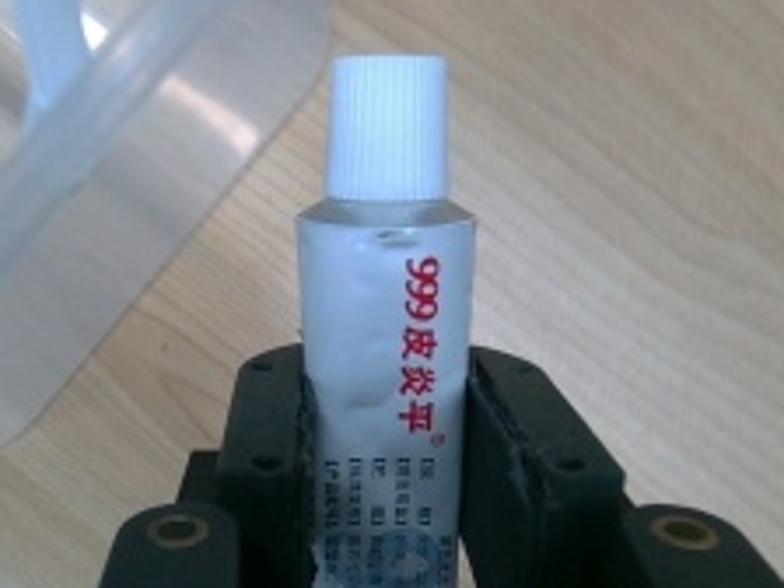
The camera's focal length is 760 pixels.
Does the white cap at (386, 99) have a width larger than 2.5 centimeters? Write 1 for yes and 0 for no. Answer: 0
